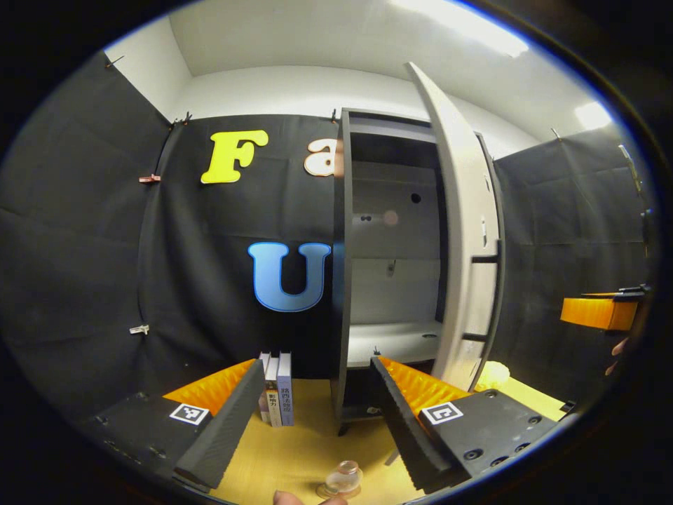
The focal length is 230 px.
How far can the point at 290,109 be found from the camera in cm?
93.9

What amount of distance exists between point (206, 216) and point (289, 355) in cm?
67.8

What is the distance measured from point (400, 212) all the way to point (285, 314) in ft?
1.956

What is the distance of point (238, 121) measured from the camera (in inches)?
33.31

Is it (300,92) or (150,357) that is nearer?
(150,357)

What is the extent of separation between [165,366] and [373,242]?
1100 millimetres

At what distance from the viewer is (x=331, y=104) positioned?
38.86 inches

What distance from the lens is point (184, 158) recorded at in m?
0.771

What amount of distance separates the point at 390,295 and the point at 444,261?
0.228 metres

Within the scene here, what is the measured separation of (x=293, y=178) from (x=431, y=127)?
592 millimetres

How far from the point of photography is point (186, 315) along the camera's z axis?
75.6cm

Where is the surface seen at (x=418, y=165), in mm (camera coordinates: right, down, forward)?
(293, -340, 693)

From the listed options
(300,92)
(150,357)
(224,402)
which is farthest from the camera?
(300,92)

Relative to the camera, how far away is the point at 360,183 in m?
0.700

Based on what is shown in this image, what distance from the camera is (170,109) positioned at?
0.744 m

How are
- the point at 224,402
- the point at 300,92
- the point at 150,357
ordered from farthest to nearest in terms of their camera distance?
the point at 300,92 → the point at 150,357 → the point at 224,402

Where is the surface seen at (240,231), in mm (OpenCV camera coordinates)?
(-374, -96, 812)

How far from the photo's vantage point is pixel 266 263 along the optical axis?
815 mm

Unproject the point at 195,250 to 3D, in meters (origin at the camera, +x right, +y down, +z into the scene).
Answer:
(-0.562, -0.009, 0.774)

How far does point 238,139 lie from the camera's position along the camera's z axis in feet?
2.734

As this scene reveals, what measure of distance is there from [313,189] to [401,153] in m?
0.418

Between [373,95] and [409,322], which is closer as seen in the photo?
[409,322]

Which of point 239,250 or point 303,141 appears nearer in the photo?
point 239,250
